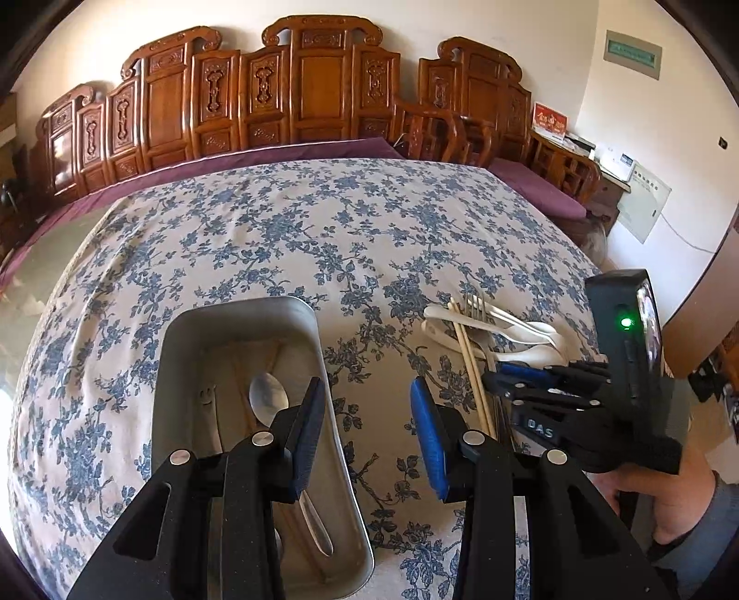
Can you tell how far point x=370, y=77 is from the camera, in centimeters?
Looks like 92.8 centimeters.
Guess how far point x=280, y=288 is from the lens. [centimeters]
Roughly 29.5 centimeters.
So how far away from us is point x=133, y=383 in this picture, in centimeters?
Approximately 19.5 centimeters.
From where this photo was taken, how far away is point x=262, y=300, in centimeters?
Depth: 21.3 centimeters.
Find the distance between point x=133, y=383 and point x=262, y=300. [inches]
Just about 6.3 inches.
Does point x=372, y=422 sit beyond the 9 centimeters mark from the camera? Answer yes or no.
Yes
